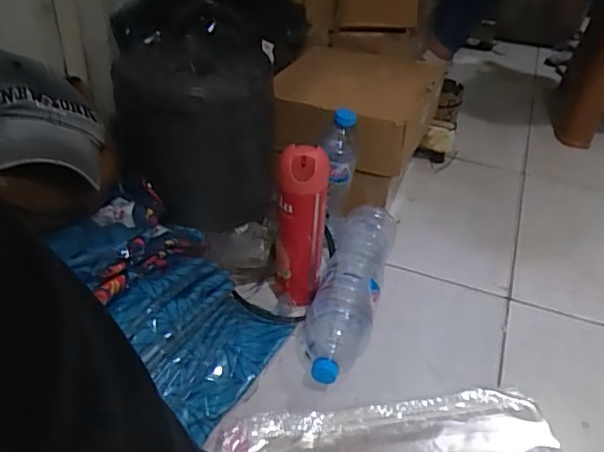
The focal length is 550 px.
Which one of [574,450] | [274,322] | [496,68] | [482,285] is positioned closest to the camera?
[574,450]

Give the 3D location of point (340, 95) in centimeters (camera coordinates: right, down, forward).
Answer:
(7.2, -24.2, 101.9)

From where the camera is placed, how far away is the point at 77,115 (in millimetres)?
669

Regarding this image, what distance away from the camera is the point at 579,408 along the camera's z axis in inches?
27.31

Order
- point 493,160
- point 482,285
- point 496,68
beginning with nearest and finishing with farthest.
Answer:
1. point 482,285
2. point 493,160
3. point 496,68

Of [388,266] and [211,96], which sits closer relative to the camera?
[211,96]

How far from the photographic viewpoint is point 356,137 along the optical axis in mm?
863

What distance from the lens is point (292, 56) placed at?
105.9 centimetres

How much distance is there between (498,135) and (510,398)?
31.47 inches

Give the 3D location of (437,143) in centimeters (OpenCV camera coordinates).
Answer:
(28.6, -17.5, 116.2)

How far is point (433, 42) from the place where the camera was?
155.3 centimetres

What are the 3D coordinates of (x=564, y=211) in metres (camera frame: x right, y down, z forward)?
(0.526, -0.029, 1.099)

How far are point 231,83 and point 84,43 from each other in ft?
0.83

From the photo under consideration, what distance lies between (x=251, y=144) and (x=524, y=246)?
0.56 m

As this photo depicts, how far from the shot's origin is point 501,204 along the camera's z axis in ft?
3.56

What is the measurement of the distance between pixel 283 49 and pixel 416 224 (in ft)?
1.34

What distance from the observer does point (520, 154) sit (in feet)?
4.11

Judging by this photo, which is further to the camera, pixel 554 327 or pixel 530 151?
pixel 530 151

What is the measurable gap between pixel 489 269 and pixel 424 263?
4.36 inches

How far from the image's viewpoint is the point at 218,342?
710 millimetres

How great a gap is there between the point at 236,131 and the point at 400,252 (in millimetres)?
369

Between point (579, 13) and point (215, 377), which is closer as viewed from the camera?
point (215, 377)

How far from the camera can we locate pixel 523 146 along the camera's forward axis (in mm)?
1288
